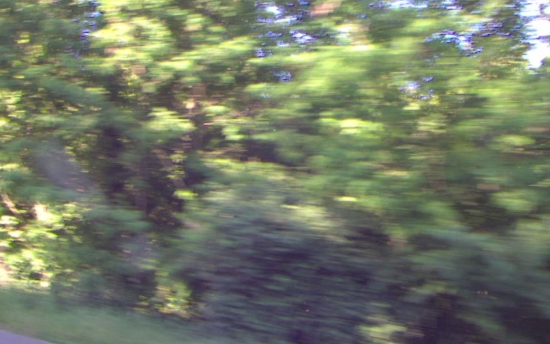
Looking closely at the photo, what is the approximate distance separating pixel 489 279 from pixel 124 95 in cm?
808

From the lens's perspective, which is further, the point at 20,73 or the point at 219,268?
the point at 20,73

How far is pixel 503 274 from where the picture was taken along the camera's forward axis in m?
10.0

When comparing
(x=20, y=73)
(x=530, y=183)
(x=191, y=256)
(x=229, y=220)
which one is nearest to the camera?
(x=530, y=183)

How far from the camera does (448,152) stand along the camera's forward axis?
10405 mm

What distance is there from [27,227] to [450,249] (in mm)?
12216

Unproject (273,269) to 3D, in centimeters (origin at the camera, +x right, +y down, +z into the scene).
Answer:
(-2, 147, 1054)

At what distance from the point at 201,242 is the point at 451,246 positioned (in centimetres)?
389

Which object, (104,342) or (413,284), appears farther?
(413,284)

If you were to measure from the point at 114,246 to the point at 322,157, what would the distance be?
21.4ft

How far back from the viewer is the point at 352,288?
33.3 ft

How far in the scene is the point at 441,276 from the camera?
10339 millimetres

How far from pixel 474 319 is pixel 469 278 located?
2.59ft

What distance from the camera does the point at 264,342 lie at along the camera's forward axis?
1024cm

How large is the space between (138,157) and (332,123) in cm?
404

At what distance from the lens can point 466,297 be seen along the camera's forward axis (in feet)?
38.0

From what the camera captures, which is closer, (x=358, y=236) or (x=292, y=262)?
(x=292, y=262)

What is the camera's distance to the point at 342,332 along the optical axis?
1001 centimetres

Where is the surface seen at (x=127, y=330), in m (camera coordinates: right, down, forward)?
(-2.41, 2.48, 10.63)

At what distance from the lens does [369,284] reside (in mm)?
10507

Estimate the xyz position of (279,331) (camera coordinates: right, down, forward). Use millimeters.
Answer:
(64, 2305, 9977)

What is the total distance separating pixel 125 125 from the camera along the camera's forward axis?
13078mm

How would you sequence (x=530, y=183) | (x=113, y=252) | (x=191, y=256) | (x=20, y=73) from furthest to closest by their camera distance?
1. (x=113, y=252)
2. (x=20, y=73)
3. (x=191, y=256)
4. (x=530, y=183)
